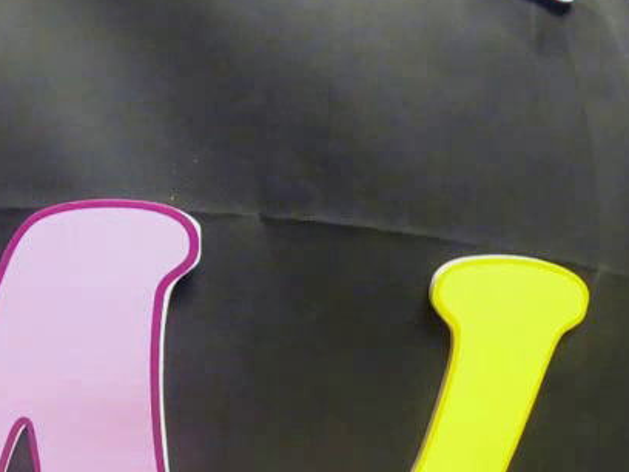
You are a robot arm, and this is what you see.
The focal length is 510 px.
The point at (339, 204) is how far from the camera? Give it in millimetres. 327 mm
How far away does the point at (423, 437) sit from the point where this was shot? Give it in millimetres. 355 mm
please estimate depth for the point at (114, 108)
Give it in millimetres. 292 mm
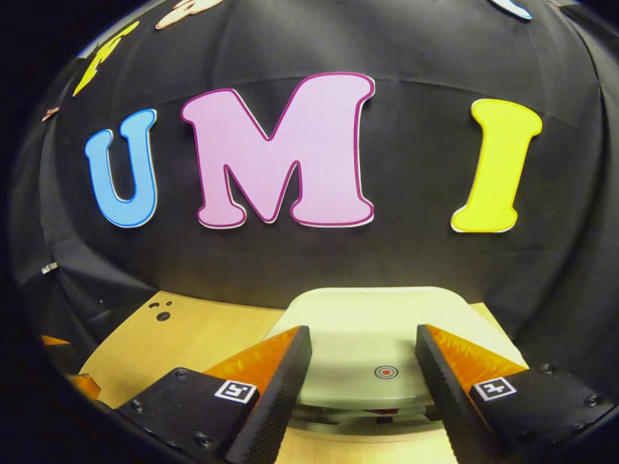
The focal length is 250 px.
The point at (511, 312) is how far from the camera? Give it in millimetres. 476 mm
How far away does the point at (300, 256) sit from the point where this was shot? Give it in millimetres. 481 mm
please estimate depth for the point at (195, 222)
Give it in millimetres. 474 mm
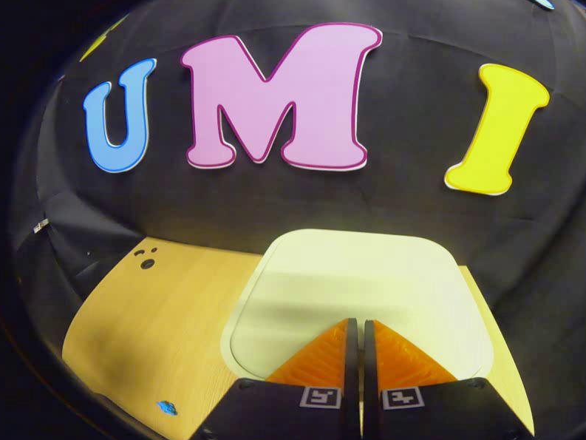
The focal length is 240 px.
The point at (207, 264) is how far from the camera? Give it in millimetres. 639 mm
How far away does the point at (357, 63) sit from the point where this was shot? Give it in millimetres. 267 mm
please estimate depth for the point at (235, 205)
Give it in millimetres. 513 mm
